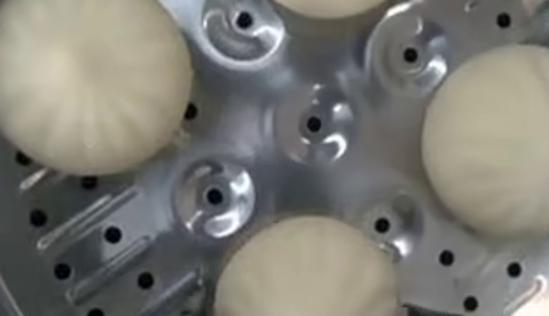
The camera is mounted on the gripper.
So how far away from us is the spot at pixel (65,95) in this picture?
19.2 cm

Quick check: how far is the spot at pixel (442,262) from the steamed baozi at pixel (314,297)?
6.2 cm

Tell me how far into the scene the steamed baozi at pixel (314,297) sits, measured from the camera.
22.3 cm

